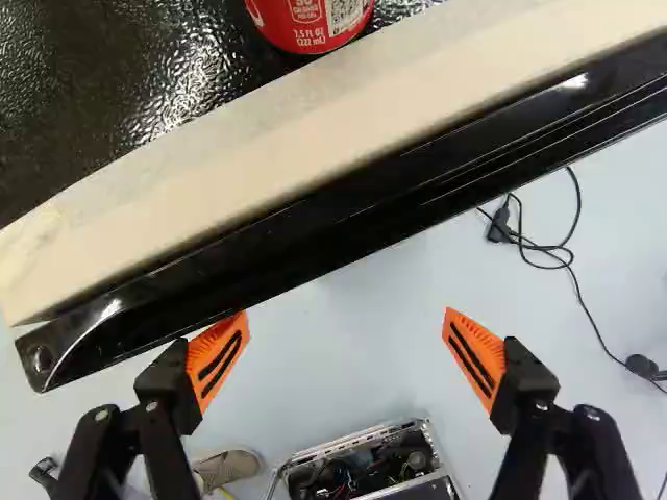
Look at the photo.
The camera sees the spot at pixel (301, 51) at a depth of 10.9 centimetres.
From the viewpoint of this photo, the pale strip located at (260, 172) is 11.6 centimetres away.
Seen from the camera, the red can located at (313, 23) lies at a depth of 9.6 centimetres.
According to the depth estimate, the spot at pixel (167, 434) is 9.2 centimetres from the camera.
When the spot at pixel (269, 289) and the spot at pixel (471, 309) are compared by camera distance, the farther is the spot at pixel (471, 309).
